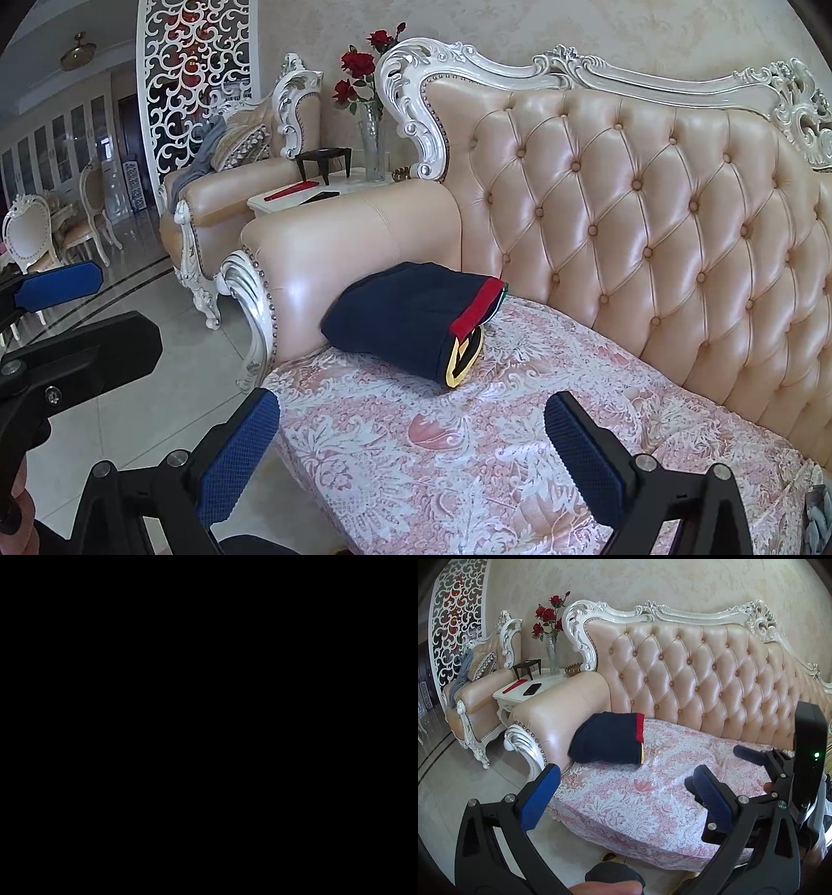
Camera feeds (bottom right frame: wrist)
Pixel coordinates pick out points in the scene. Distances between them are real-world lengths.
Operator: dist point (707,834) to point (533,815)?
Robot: 11.2 cm.
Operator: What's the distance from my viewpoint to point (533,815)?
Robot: 7.3 cm.
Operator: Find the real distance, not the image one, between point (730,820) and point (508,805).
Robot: 11.8 cm.
